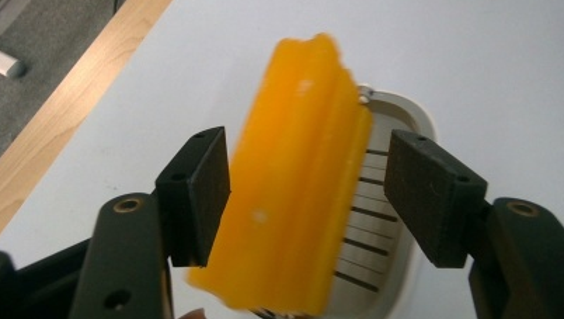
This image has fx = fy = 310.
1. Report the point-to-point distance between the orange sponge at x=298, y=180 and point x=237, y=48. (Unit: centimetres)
15.1
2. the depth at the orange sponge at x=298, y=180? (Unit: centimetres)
13.4
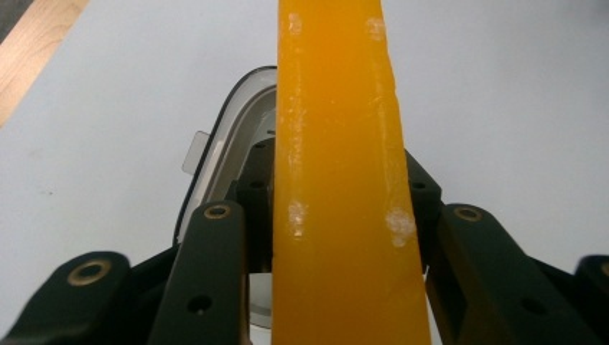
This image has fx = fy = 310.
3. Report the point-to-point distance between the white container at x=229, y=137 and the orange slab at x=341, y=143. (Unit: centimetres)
10.6
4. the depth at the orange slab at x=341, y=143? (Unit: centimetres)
8.1
